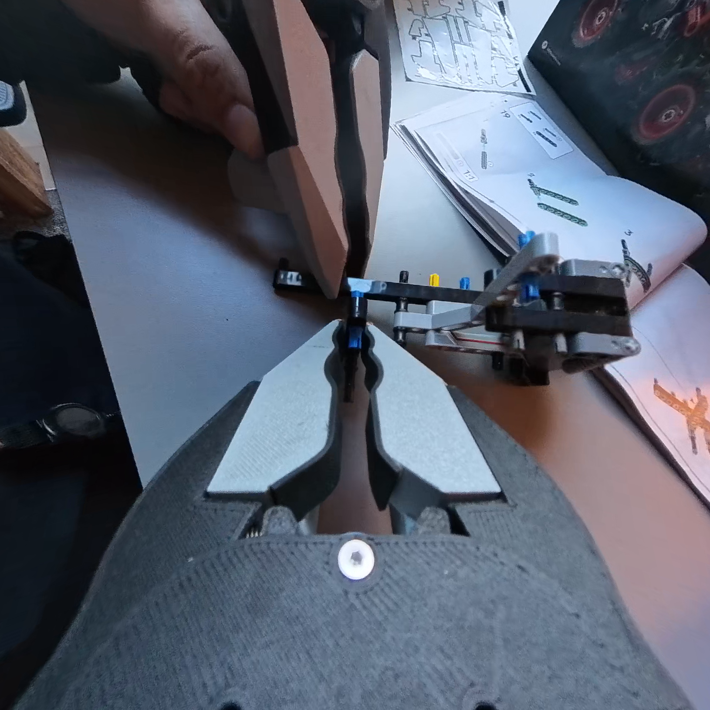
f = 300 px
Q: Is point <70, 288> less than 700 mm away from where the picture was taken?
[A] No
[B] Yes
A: B
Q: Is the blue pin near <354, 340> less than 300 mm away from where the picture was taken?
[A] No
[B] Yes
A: B
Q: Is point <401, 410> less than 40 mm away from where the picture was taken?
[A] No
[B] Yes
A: A
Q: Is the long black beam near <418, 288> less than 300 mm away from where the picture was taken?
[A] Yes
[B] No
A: A
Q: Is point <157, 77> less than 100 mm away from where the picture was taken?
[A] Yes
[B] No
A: B
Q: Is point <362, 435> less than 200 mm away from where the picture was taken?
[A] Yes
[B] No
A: A
